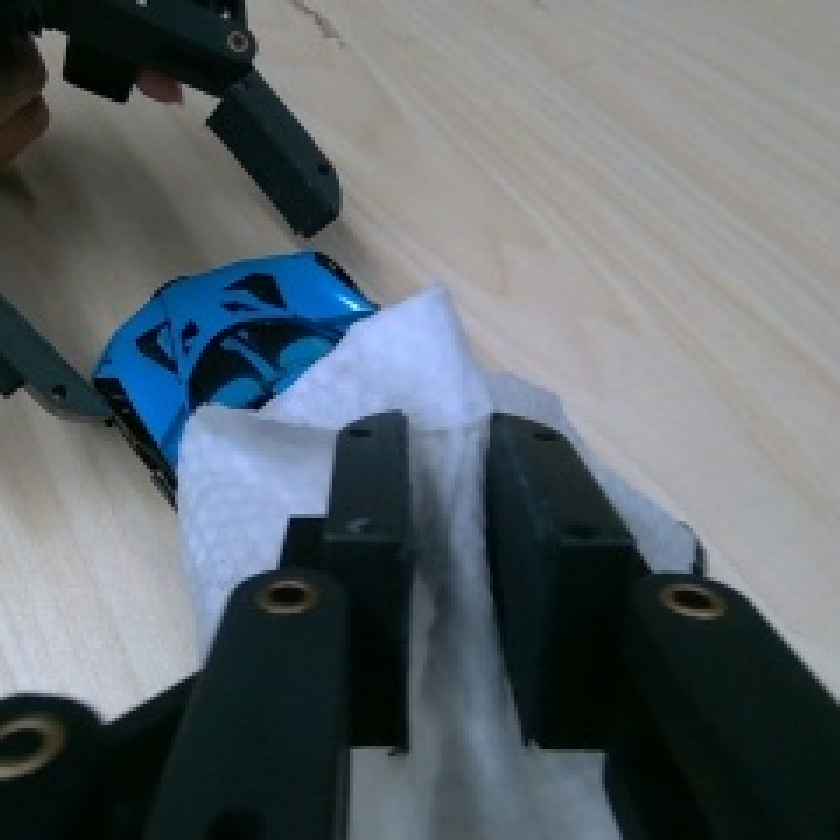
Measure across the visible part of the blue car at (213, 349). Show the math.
Actual size ≈ 6.5 cm
Endpoints: (124, 431), (318, 254)
Size in the image = √((318 − 124)² + (431 − 254)²) = 263 px
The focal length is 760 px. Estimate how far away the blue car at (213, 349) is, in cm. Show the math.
Depth = focal length × actual size ÷ size in the image = 760 × 6.5 ÷ 263 = 18.8 cm
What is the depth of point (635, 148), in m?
0.251
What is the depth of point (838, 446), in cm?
18.5
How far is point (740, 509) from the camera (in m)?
0.177
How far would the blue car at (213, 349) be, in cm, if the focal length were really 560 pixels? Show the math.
Depth = focal length × actual size ÷ size in the image = 560 × 6.5 ÷ 263 = 13.8 cm
